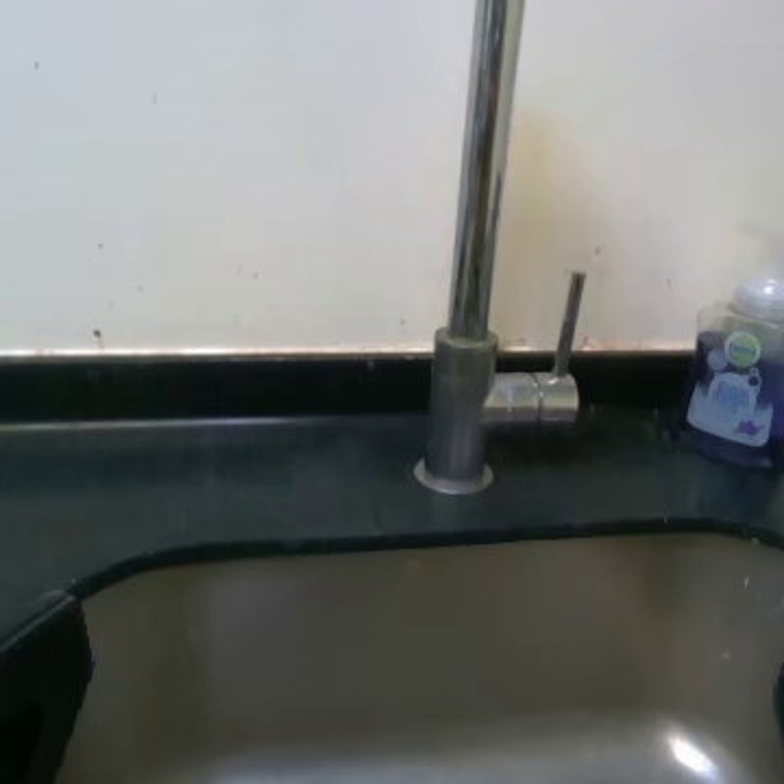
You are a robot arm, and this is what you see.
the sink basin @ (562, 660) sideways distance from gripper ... 2.9 inches to the right.
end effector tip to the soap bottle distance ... 17.1 inches.
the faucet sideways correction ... 0.9 inches to the right.
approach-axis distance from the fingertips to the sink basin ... 9.1 inches.
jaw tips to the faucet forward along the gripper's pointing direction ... 11.7 inches.
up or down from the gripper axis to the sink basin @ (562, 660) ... Down.
